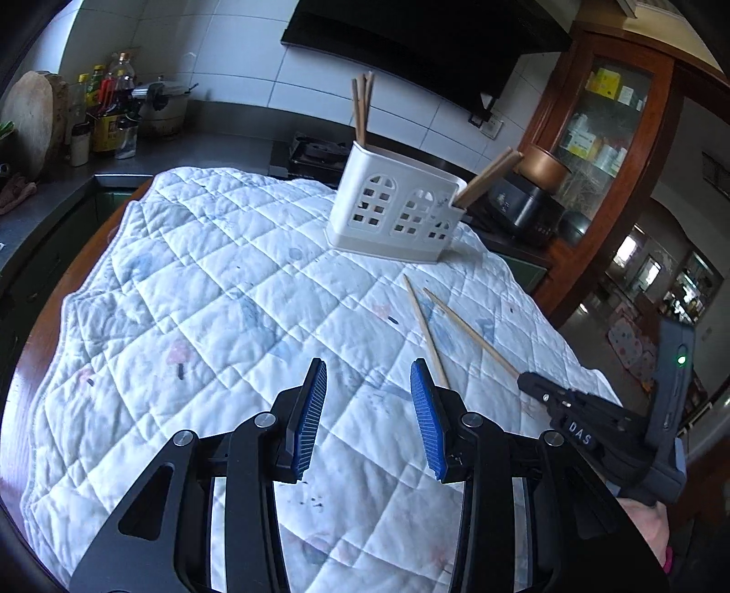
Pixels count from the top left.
**Question:** Which of the spot at pixel (386, 56) and the spot at pixel (513, 338) is at the front, depth-wise?
**Answer:** the spot at pixel (513, 338)

**Question:** What's the z-distance of the spot at pixel (473, 140) from the camera?
**Answer:** 111.7 cm

**Question:** Could you check if the spot at pixel (282, 195) is closer to the camera than 62 cm? True or false?
**Answer:** true

**Question:** Seen from the camera, which is farther off, the spot at pixel (166, 121) or the spot at pixel (174, 324)?
**Answer:** the spot at pixel (166, 121)

**Question:** Range to the spot at pixel (452, 285)?
**Answer:** 43.4 cm

**Question:** how far away is the spot at pixel (513, 338) from the spot at pixel (174, 324)
**Answer:** 42.4 cm

**Question:** What is the true 3D distance from the spot at pixel (386, 56) to the spot at pixel (166, 121)?
**Answer:** 77.6 cm

